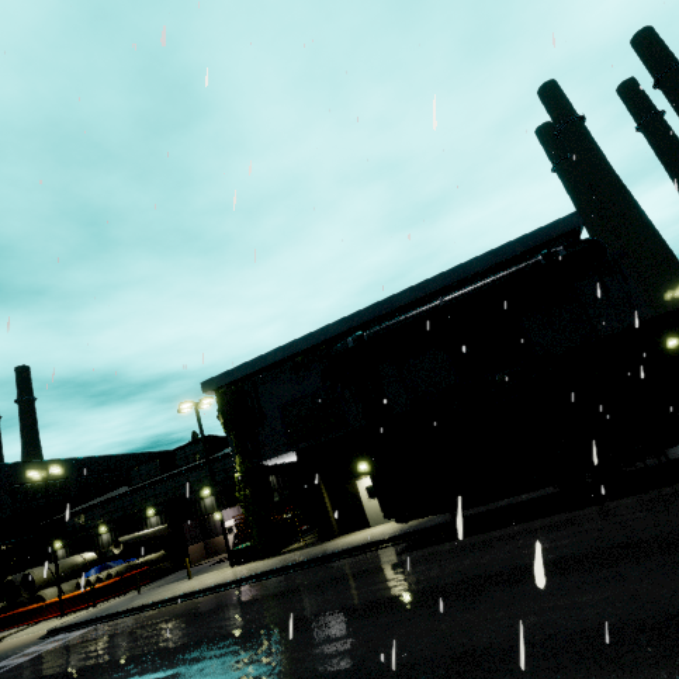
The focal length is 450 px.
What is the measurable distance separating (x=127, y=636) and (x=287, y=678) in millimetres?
12281

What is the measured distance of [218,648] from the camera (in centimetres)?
1112

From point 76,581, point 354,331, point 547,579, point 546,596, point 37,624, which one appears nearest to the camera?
point 546,596

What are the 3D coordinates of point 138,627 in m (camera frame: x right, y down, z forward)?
(-8.07, 11.53, 17.53)

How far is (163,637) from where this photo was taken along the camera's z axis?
1434cm

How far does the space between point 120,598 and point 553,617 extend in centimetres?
3244

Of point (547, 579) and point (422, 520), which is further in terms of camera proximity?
point (422, 520)

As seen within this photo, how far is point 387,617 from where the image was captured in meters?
9.50

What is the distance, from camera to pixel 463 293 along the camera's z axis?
2180cm

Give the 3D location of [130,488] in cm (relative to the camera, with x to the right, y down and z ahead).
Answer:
(-2039, 1449, 4258)

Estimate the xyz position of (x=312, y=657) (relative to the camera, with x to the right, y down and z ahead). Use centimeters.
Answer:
(-53, 610, 857)

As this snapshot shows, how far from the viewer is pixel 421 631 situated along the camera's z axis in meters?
8.17

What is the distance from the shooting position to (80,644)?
17.9m

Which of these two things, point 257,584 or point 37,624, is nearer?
point 257,584

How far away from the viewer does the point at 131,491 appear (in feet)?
131

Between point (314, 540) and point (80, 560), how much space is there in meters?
24.2

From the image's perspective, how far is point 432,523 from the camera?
18152mm

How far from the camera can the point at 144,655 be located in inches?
503

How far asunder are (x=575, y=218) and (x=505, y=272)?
3.89m

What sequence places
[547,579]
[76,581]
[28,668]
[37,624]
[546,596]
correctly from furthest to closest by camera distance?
[76,581] → [37,624] → [28,668] → [547,579] → [546,596]

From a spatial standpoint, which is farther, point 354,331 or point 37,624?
point 37,624

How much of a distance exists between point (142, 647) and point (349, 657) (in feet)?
31.5

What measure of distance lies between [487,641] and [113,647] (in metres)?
14.5
